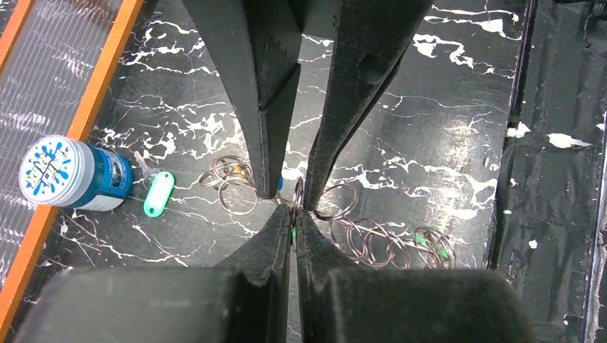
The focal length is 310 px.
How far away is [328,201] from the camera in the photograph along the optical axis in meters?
0.284

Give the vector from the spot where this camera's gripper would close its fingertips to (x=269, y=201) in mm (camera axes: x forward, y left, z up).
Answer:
(147, 25, -8)

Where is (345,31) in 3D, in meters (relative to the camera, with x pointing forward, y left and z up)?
(0.077, -0.012, 0.036)

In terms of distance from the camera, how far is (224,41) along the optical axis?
0.089 metres

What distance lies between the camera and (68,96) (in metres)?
0.376

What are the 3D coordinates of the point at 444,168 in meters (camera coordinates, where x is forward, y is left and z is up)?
(0.268, -0.128, 0.005)

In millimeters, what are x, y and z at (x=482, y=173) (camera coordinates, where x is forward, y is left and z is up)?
(261, -156, 1)

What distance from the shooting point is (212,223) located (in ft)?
0.997

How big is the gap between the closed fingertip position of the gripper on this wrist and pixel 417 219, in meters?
0.157

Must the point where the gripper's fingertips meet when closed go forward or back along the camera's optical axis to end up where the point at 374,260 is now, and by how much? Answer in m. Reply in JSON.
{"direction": "forward", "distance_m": 0.115}

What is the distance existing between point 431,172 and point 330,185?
8.9cm

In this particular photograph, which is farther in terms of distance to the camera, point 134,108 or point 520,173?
point 134,108

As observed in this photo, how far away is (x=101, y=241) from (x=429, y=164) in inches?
13.36

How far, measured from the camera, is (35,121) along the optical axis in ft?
1.243

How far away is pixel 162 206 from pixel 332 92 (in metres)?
0.274

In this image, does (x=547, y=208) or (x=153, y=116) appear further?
(x=153, y=116)

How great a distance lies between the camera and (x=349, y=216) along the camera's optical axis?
27.7cm

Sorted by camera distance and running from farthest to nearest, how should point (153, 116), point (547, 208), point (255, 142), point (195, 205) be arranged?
point (153, 116), point (195, 205), point (547, 208), point (255, 142)

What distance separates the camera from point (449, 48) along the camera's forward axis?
0.289m

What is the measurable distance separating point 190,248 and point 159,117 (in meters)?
0.150

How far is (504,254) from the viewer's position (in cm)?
24.7

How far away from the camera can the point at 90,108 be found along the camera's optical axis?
337mm

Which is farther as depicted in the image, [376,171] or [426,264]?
[376,171]

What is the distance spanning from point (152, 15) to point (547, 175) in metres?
0.451

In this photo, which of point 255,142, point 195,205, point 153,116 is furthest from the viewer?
point 153,116

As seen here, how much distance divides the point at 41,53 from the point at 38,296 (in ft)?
0.981

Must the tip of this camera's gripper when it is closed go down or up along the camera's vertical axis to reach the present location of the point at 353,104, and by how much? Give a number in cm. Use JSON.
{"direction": "up", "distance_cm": 3.9}
